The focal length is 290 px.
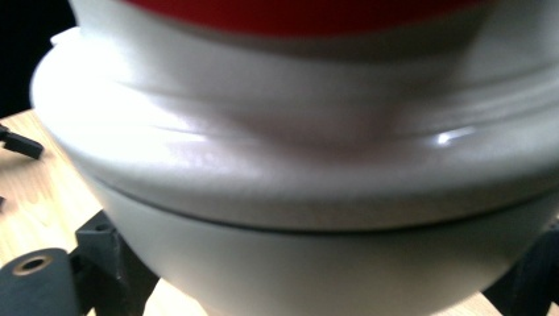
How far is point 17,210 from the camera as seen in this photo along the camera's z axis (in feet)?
1.014

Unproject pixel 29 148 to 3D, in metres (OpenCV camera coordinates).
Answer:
(-0.328, -0.013, 0.374)

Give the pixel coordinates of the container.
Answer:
[297, 183]

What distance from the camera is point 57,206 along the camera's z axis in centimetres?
31.1

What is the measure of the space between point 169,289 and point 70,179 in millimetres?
212

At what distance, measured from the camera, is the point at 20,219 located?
0.982ft

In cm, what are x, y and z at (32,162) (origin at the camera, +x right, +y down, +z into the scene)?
(-32.3, 0.6, 37.2)

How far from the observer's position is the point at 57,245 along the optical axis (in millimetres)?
272

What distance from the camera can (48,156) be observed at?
14.98 inches

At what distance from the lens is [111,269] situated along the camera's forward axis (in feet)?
0.249

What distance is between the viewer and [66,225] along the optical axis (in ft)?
0.949

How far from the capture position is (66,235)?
0.281m
